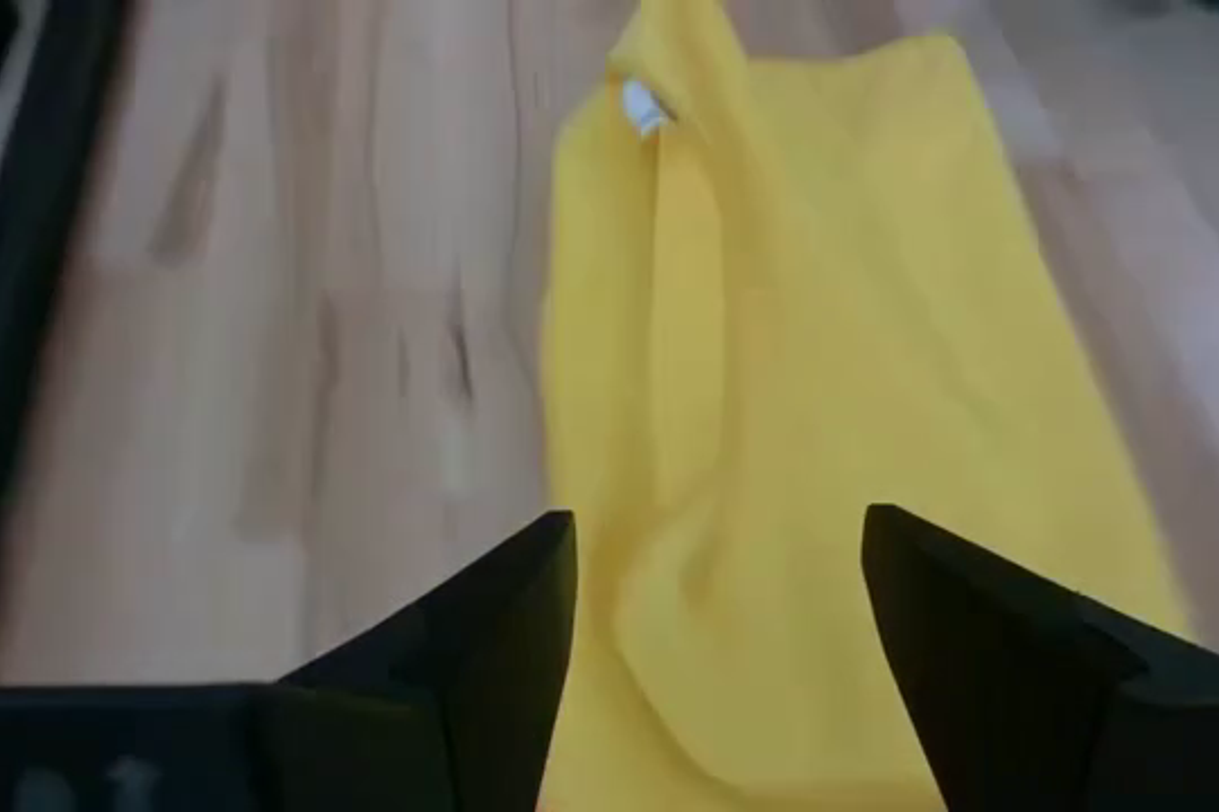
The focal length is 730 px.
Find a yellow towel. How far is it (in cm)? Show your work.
Location: (813, 357)
Endpoints: (547, 405), (1104, 408)
Apparent span = √((1104 − 547)² + (408 − 405)²) = 557 px
Actual span ≈ 19.7 cm
Distance = focal length × actual span / apparent span = 730 × 19.7 / 557 = 25.8 cm
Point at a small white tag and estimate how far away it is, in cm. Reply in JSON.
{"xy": [644, 109], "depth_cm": 29.8}
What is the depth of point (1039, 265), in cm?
28.5
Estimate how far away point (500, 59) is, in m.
0.333
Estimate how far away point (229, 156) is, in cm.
30.5
